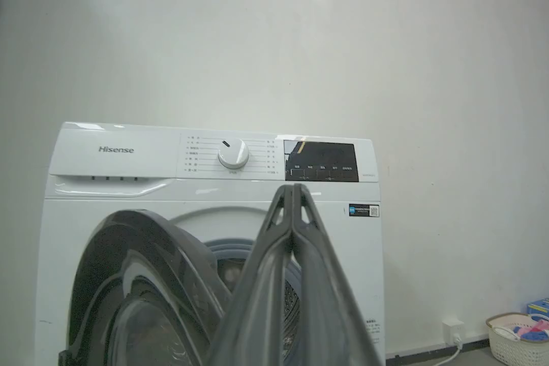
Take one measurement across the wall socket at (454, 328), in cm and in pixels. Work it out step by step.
True span ~ 11.4 cm
Edges: (454, 318), (454, 345)
Apparent span = 345 - 318 = 27 px
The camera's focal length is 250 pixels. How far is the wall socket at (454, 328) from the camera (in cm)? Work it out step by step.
Depth = focal length * true span / apparent span = 250 * 11.4 / 27 = 105.6 cm
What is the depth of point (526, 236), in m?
1.212
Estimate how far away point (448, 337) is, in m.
1.082
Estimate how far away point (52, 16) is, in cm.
93.3
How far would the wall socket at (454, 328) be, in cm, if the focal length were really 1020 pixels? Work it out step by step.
Depth = focal length * true span / apparent span = 1020 * 11.4 / 27 = 430.7 cm
